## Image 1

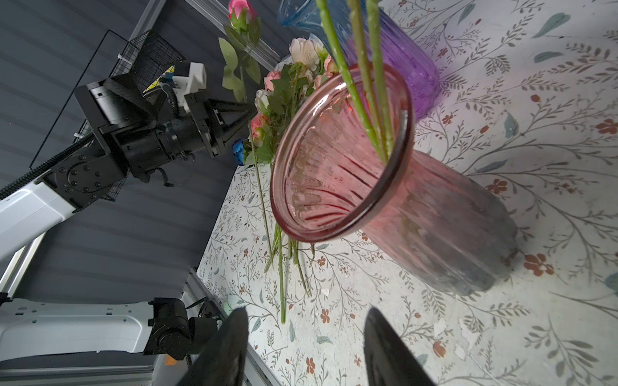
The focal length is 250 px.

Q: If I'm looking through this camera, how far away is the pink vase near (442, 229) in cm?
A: 16.5
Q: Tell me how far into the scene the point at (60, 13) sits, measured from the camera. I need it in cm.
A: 54.8
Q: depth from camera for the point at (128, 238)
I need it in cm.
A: 67.6
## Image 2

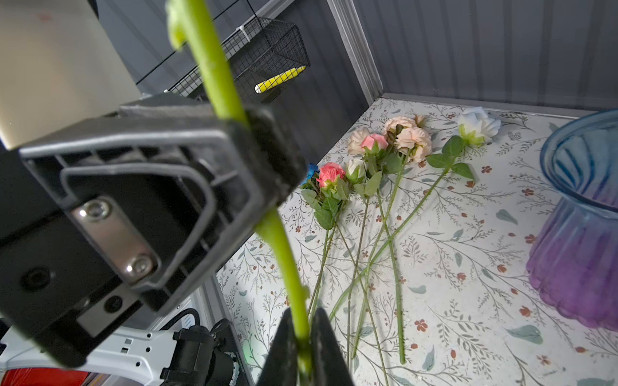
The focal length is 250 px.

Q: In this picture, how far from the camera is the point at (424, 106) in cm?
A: 64.7
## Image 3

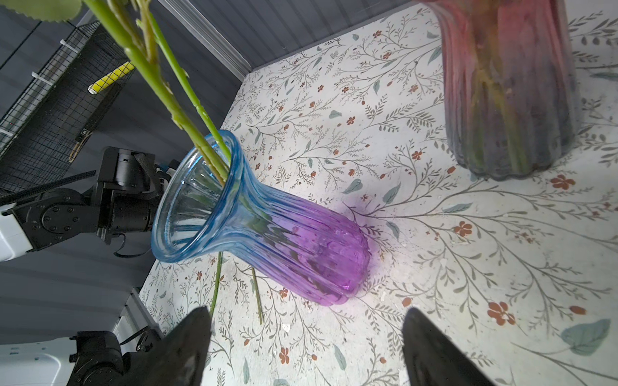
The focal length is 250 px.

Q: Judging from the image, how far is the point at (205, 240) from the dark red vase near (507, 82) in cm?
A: 22.6
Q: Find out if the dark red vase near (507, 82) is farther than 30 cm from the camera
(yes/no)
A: no
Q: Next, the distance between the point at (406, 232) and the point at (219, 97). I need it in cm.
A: 76.3
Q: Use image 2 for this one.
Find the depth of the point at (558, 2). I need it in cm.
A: 37.5
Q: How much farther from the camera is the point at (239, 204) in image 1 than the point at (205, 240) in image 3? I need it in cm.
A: 53.8
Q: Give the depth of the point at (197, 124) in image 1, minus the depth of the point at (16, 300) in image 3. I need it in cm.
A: -18.6
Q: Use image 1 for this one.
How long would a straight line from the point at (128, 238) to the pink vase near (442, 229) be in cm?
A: 78.5
